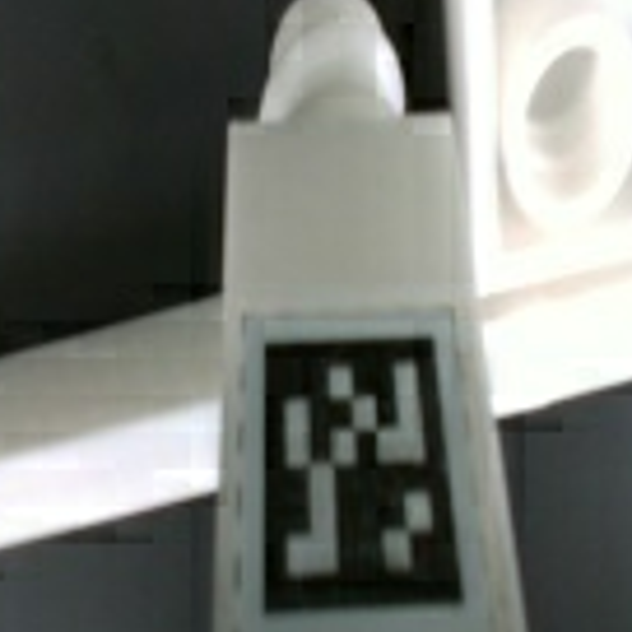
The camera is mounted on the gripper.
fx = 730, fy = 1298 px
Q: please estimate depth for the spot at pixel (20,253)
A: ~22.6 cm.
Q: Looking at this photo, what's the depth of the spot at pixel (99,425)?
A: ~21.5 cm.
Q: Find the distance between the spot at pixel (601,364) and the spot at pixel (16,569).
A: ~21.2 cm.
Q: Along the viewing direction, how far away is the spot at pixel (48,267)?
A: ~22.8 cm.
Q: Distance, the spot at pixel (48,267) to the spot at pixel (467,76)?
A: ~13.1 cm.
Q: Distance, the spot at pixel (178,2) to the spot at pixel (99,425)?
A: ~7.3 cm.
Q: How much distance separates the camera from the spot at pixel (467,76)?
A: ~18.5 cm.
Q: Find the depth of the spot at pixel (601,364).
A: ~20.7 cm.
